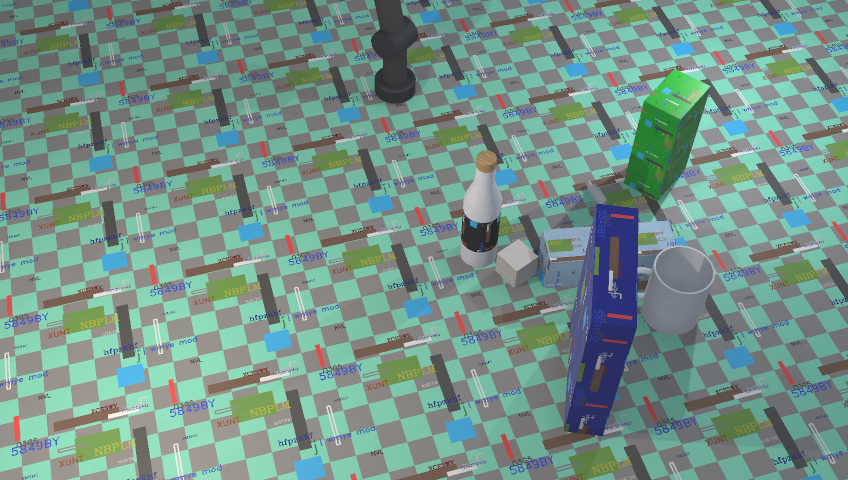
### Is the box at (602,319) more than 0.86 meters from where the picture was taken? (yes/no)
yes

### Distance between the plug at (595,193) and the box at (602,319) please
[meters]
0.53

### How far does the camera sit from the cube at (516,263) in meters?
1.65

